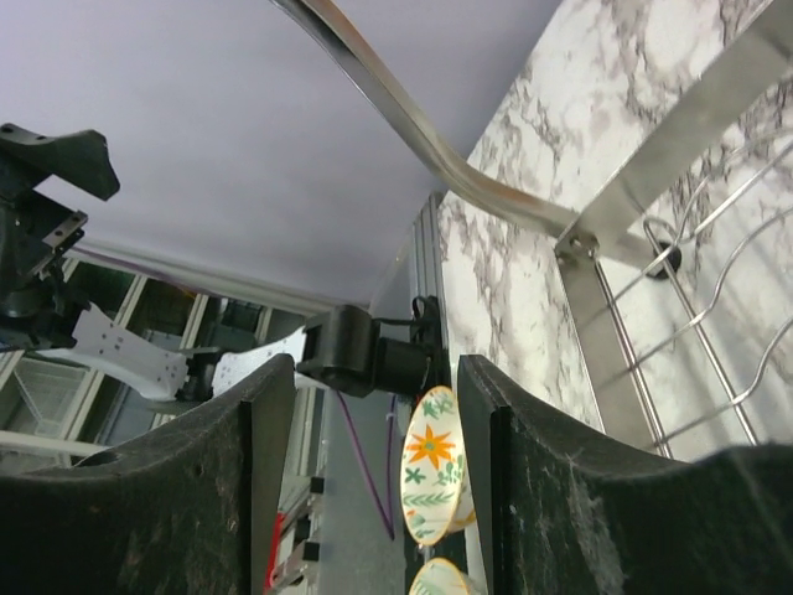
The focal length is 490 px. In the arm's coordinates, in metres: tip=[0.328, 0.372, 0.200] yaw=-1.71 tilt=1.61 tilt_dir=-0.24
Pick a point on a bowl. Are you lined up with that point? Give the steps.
Bowl: at (436, 498)
Spot straight below the gripper: (777, 466)
Error right in the picture: about -0.261 m
Error up in the picture: about 0.089 m, ignoring height (the point only appears below the landing spot because of the viewpoint)
Picture right, in the arm's axes = (cos(yaw), sin(yaw)) = (cos(-1.71), sin(-1.71)) = (-0.139, -0.990)
Picture up, in the arm's axes = (-sin(yaw), cos(yaw)) = (0.990, -0.139)
Move = error right * picture right + error up * picture up = -0.261 * (-0.139, -0.990) + 0.089 * (0.990, -0.139) = (0.124, 0.246) m
Target = tip + move = (0.328, 0.372) + (0.124, 0.246) = (0.452, 0.618) m
Length of the move = sqrt(0.124^2 + 0.246^2) = 0.275 m
Lined up (within 0.02 m)? 0.275 >= 0.02, so no
